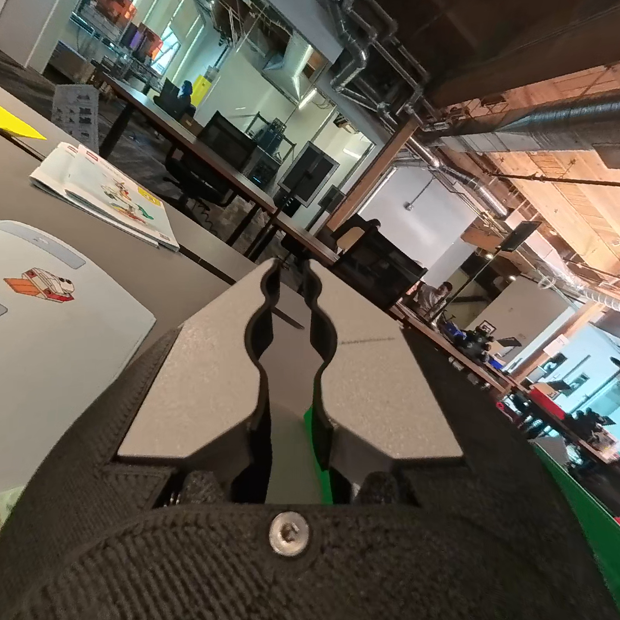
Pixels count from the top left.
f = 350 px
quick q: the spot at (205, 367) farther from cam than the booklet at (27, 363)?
no

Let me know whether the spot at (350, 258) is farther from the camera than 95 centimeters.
yes

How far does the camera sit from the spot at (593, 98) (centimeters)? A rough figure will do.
about 263 centimeters

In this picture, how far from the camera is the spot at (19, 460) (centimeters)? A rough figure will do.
about 13 centimeters

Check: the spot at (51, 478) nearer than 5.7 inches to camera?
yes

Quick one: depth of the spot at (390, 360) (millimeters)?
about 87 millimeters

